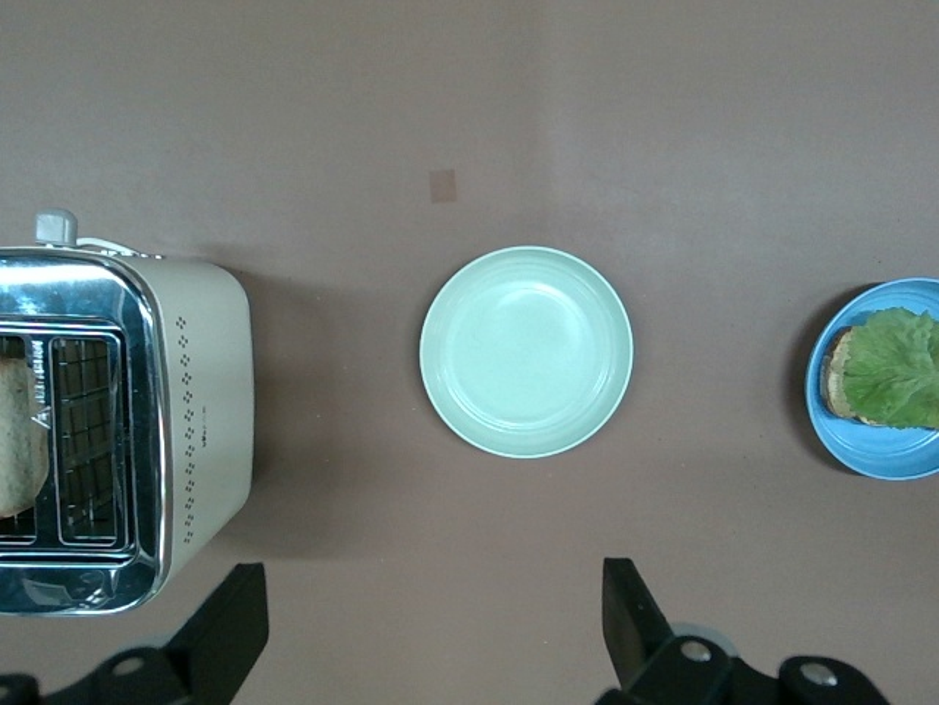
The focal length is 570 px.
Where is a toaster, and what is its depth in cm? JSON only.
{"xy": [128, 373], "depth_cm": 36.6}
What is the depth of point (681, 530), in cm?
58.4
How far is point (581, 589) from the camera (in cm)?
58.9
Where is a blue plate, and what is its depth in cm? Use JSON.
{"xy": [885, 454], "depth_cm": 56.4}
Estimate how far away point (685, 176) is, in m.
0.54
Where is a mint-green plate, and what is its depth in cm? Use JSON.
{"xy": [525, 337], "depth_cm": 54.7}
